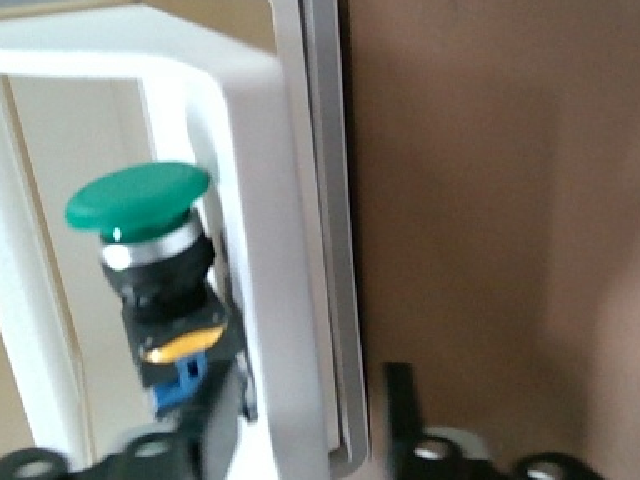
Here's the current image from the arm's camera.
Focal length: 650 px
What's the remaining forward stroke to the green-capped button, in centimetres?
0.7
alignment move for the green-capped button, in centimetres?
4.4 to the left, then 5.5 up
